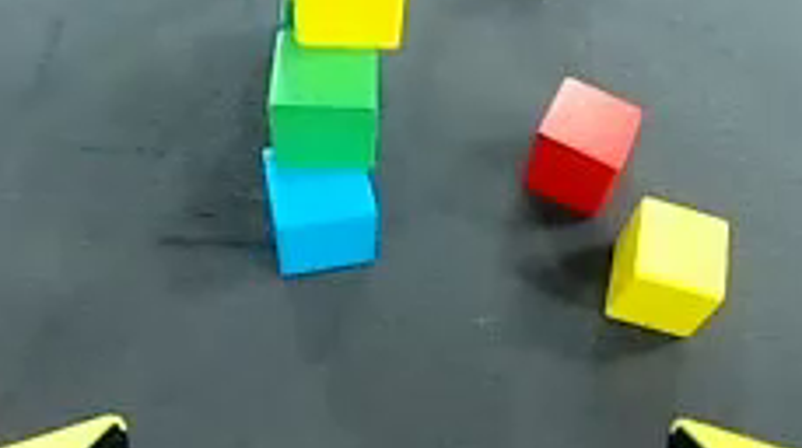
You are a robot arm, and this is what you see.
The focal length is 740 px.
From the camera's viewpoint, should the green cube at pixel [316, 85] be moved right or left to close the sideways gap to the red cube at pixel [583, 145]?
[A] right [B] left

[A] right

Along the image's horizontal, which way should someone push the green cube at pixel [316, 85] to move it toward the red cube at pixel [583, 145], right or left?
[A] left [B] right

[B] right

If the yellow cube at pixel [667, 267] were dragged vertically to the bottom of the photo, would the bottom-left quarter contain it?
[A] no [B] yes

[A] no

